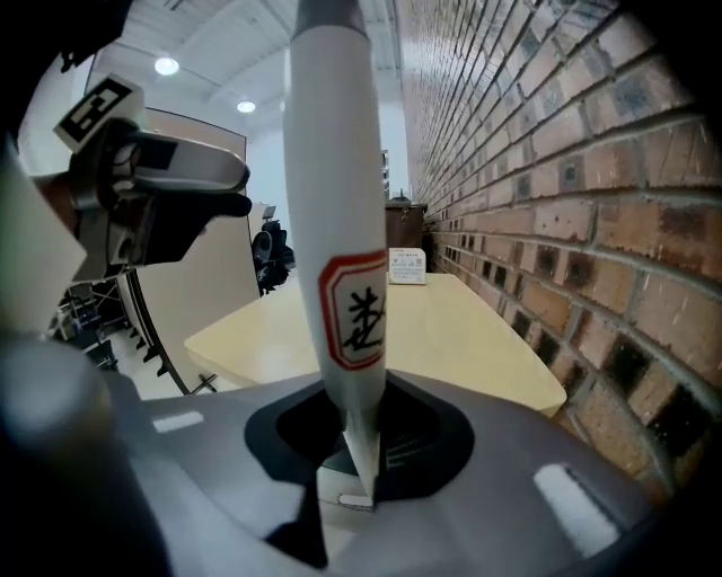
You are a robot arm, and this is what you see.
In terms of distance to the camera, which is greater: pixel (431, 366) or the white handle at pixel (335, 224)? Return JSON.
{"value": "pixel (431, 366)"}
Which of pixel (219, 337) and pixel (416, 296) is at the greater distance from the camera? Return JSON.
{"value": "pixel (416, 296)"}
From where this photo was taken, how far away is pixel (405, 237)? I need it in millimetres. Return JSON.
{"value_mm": 903}
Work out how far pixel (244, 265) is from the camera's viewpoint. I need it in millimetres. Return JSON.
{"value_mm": 1201}
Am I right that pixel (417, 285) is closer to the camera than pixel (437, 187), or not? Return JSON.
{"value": true}
